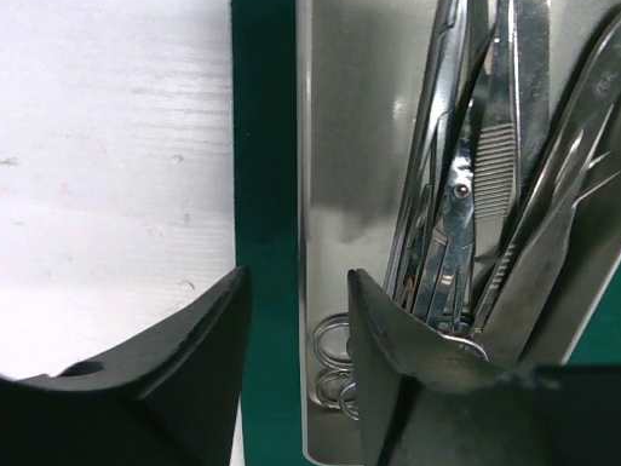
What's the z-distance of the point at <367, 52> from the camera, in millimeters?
I'd say 124 millimeters.
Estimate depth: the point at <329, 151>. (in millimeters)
It's roughly 142 millimeters from the lens.
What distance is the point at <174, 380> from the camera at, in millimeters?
72 millimeters, roughly.
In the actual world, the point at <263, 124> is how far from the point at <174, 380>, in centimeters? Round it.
I'd say 9 centimeters.
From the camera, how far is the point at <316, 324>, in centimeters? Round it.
Roughly 19 centimeters.
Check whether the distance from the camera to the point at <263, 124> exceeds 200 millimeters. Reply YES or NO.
NO.
